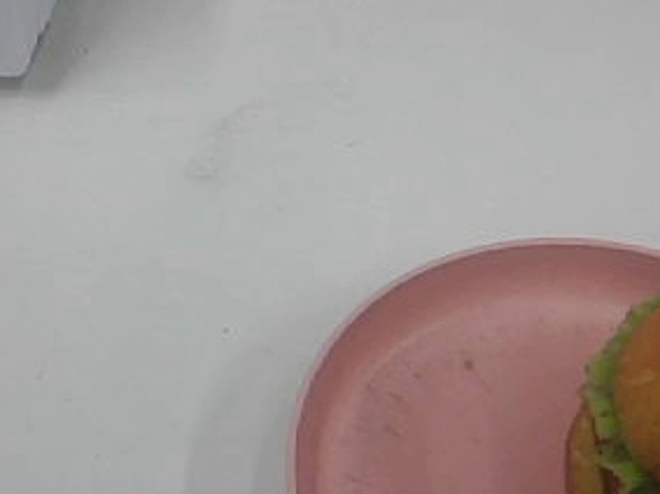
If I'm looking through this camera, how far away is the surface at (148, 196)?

0.495 meters

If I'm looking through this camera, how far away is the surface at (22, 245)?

0.472 meters

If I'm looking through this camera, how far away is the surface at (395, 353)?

0.432 meters

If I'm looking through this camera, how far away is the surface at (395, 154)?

0.523 meters

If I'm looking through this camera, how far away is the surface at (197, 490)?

0.401 meters

